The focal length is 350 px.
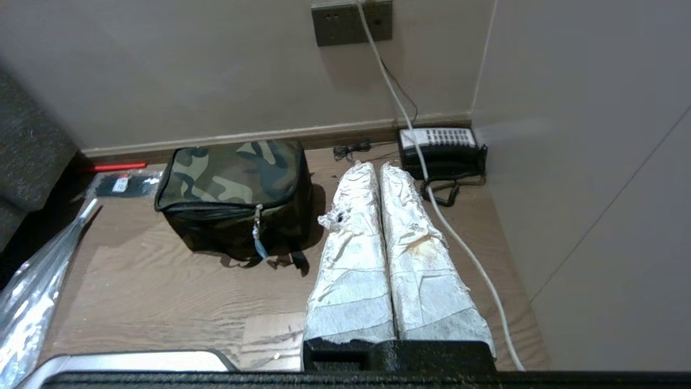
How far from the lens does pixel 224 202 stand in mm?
724

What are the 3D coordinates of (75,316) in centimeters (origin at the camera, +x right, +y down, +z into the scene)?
(-62.4, 27.2, 79.1)

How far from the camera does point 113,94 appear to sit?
2.893 ft

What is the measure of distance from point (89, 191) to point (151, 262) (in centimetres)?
36.8

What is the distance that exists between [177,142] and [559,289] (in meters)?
1.008

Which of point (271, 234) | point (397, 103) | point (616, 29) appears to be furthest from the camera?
point (397, 103)

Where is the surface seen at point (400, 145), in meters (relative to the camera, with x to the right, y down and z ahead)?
(0.145, -0.142, 0.951)

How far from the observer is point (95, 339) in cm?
75.3

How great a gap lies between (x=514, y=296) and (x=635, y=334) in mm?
295

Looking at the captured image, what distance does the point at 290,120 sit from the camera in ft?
3.173

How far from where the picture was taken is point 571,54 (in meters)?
0.494

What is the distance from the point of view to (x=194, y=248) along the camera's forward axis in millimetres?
852

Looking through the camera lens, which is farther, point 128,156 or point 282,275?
point 128,156

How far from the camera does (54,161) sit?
90.4 cm

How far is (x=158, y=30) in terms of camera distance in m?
0.759

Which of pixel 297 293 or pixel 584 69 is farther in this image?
pixel 297 293

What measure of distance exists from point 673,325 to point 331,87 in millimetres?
772
